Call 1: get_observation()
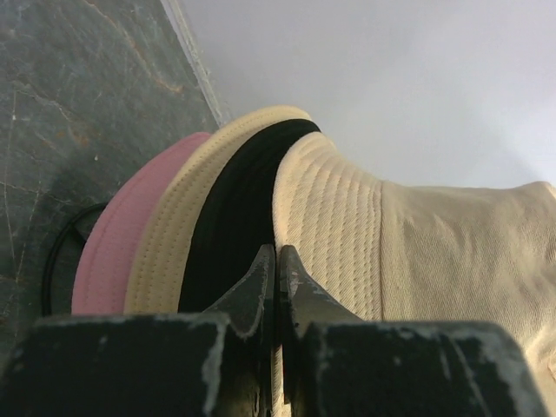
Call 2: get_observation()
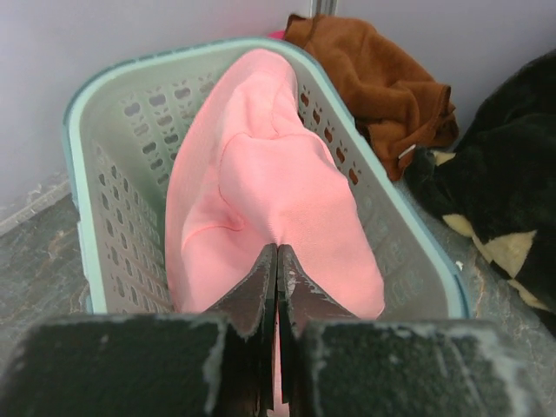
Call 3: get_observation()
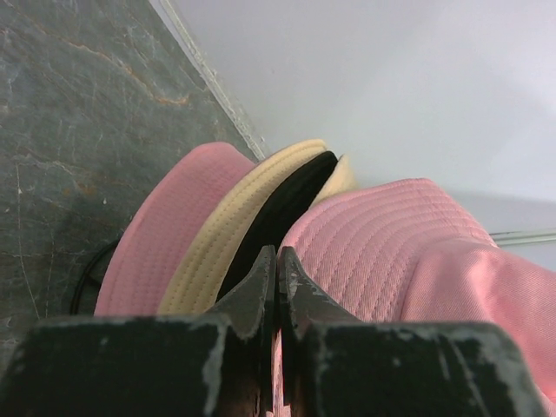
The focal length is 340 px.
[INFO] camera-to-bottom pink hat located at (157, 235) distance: 8 inches.
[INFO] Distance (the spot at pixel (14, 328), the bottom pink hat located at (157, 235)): 5 inches.
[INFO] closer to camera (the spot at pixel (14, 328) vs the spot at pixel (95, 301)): The spot at pixel (14, 328).
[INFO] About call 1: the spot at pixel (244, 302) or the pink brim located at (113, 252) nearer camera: The spot at pixel (244, 302).
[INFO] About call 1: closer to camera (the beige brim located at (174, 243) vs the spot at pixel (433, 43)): The beige brim located at (174, 243).
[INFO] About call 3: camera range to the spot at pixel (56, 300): 10 inches.
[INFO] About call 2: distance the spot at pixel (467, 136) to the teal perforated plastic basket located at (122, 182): 15 inches.
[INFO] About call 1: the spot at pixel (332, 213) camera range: 7 inches.
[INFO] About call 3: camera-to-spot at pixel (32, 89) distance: 10 inches.
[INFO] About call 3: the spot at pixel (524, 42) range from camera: 18 inches.
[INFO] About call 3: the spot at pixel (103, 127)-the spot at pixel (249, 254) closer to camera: The spot at pixel (249, 254).
